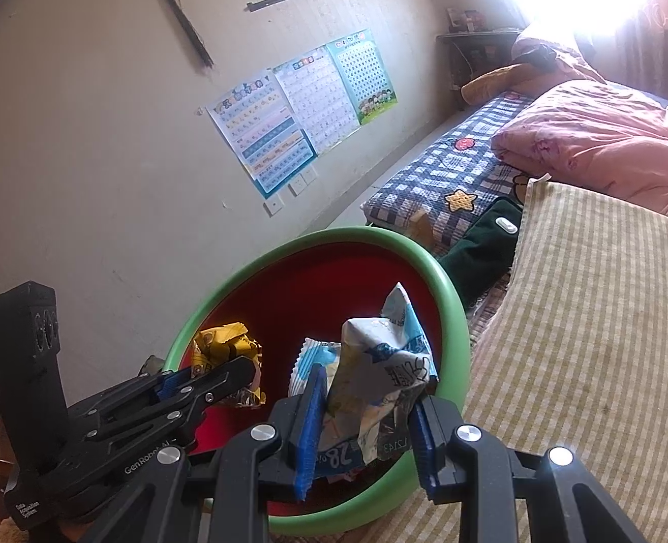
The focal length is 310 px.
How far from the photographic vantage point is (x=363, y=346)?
95 mm

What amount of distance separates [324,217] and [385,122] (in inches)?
30.14

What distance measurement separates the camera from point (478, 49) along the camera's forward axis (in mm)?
1930

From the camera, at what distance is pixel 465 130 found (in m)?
1.058

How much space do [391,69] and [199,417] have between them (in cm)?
220.4

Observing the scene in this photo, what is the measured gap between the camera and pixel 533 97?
107.6 cm

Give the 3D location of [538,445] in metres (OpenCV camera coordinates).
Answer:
(0.119, 0.101, 0.134)

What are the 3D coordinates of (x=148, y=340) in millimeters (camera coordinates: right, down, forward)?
(-930, 319, 1329)

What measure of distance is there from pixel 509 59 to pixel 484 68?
10.04 inches

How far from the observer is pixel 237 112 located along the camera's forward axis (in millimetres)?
1279

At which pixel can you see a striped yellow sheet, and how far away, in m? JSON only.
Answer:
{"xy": [615, 336], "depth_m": 0.148}

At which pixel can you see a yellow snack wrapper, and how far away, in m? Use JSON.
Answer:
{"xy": [229, 347], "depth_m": 0.173}

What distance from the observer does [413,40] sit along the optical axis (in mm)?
1769

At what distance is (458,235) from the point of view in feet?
2.483

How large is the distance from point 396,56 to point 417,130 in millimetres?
591

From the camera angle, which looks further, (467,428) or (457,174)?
(457,174)

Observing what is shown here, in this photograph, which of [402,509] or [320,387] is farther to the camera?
[402,509]

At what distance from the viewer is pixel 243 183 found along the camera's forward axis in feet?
4.688

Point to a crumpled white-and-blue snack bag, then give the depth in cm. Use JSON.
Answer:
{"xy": [375, 361], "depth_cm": 9.2}
